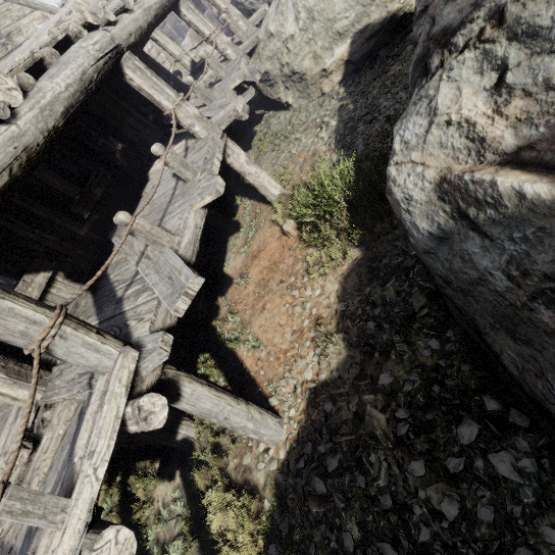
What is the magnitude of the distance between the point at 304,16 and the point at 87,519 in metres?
9.37

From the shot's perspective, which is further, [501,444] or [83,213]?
[83,213]

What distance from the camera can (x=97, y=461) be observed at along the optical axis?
270 centimetres

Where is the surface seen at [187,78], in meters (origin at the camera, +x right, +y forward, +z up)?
(-1.87, 6.44, 4.13)

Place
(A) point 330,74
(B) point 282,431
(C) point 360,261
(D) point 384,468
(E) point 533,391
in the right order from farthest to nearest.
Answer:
(A) point 330,74, (C) point 360,261, (B) point 282,431, (D) point 384,468, (E) point 533,391

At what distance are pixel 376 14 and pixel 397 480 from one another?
8324 millimetres

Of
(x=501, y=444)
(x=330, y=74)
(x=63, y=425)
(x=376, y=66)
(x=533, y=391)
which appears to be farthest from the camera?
(x=330, y=74)

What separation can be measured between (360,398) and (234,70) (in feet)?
25.0

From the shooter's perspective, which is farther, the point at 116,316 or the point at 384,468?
the point at 116,316

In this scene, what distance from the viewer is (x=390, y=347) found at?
13.6 feet

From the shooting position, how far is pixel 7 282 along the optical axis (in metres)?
14.8

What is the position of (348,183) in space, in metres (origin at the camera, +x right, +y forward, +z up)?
(1.08, 5.01, 1.46)

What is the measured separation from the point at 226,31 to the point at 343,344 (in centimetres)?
2018

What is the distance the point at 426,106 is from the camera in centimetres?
304

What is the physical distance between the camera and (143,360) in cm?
327

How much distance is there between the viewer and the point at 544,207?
2.12 metres

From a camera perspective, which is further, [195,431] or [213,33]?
[213,33]

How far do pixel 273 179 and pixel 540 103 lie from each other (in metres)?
5.79

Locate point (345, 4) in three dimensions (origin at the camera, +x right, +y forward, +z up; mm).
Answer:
(1449, 6781, 5863)

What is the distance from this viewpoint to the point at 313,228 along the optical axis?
6.05m

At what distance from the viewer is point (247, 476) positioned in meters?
4.73

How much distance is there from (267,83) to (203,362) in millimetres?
7577

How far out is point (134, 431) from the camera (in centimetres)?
309
